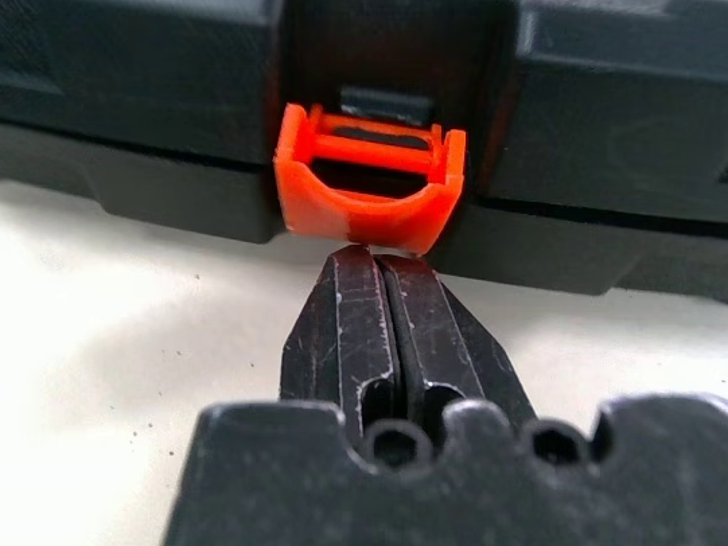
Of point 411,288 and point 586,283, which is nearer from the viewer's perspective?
point 411,288

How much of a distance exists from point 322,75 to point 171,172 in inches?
1.33

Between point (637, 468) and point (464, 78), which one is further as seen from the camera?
point (464, 78)

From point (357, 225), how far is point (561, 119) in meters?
0.03

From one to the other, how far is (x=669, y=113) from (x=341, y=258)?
50 millimetres

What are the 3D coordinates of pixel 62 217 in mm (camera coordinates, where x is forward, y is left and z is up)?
(126, 75, 14)

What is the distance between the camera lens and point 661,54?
0.220ft

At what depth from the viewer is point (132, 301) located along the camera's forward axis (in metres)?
0.12

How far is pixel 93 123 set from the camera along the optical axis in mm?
82

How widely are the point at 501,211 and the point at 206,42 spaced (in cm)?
5.1

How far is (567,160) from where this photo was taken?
75 mm

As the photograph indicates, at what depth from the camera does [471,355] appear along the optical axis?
0.07 m

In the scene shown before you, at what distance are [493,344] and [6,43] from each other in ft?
0.27

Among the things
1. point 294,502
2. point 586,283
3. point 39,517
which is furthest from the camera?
point 586,283

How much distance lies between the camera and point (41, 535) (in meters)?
0.09

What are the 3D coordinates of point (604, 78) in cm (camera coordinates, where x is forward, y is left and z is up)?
(6.8, -3.1, 2.5)

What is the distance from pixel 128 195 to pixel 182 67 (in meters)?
0.05

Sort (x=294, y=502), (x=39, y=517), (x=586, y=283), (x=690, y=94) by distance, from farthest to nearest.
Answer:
(x=586, y=283) > (x=39, y=517) > (x=690, y=94) > (x=294, y=502)

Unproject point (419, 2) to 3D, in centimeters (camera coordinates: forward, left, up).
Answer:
(7.2, -0.8, 3.8)

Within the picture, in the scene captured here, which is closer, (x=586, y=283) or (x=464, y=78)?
(x=464, y=78)

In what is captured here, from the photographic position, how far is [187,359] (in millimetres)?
110

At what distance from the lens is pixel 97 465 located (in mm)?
97

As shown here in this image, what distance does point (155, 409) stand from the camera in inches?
4.08
